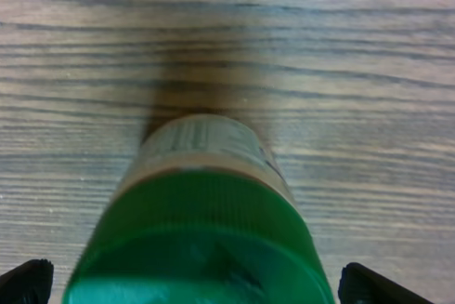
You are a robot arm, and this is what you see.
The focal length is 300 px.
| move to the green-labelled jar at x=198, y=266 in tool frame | 0.0 in right; 1.0 in up; 0.9 in back |
